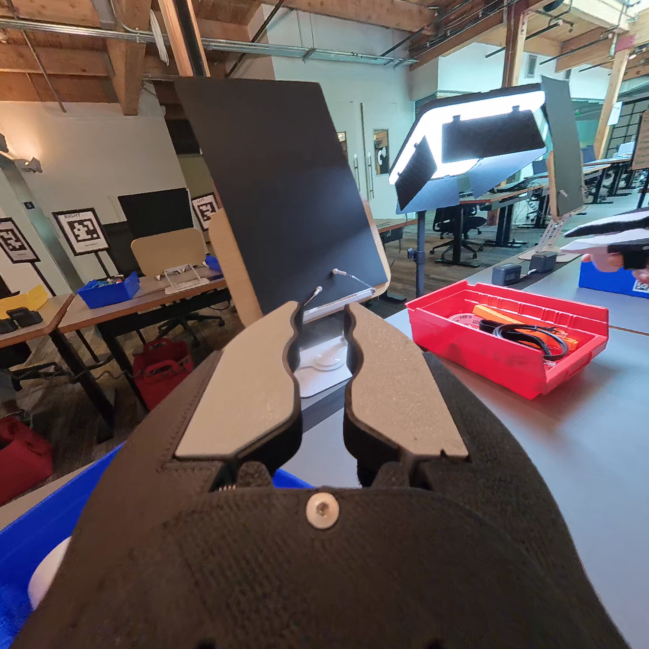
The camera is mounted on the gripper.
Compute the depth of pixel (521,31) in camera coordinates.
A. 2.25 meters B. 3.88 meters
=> B
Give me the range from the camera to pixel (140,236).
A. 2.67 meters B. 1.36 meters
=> B
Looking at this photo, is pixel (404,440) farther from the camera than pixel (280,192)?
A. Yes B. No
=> B
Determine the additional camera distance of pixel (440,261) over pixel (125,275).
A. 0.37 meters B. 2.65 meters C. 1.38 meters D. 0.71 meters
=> C
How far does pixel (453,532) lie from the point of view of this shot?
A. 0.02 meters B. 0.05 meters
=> B
